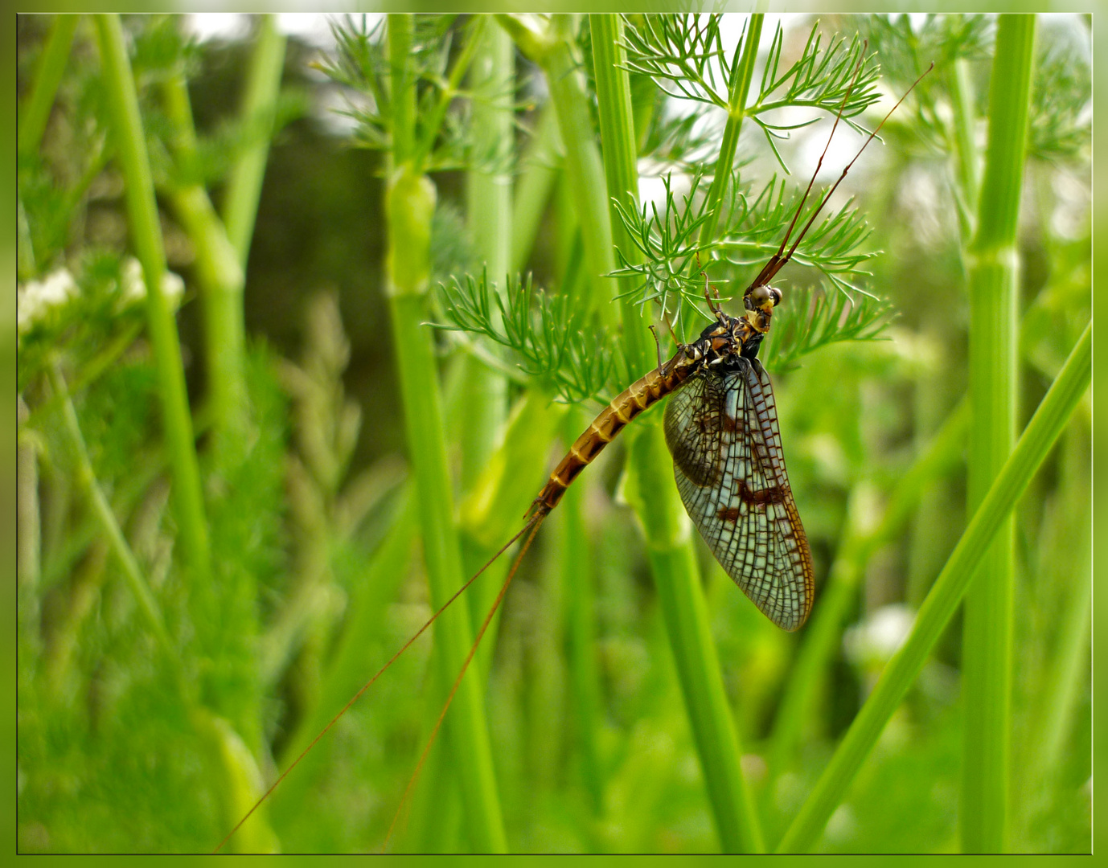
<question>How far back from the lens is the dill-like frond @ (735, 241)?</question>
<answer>0.063 m.</answer>
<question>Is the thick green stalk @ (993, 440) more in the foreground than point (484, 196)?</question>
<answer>Yes.</answer>
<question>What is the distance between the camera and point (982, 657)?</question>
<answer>0.077 m.</answer>
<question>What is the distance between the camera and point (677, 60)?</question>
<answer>0.060 m.</answer>
